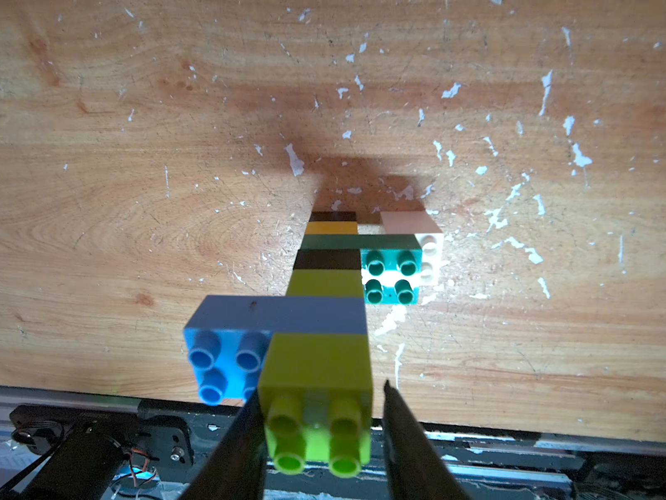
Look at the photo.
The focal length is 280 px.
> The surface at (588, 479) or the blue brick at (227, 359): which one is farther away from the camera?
The surface at (588, 479) is deeper.
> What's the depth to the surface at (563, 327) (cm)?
The surface at (563, 327) sits about 22.9 cm away.
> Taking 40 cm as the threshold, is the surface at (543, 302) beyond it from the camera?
No
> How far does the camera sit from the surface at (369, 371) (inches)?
About 2.9 in.
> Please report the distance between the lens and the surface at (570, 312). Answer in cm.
The surface at (570, 312) sits about 22.3 cm away.
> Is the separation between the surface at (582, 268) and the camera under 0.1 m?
No
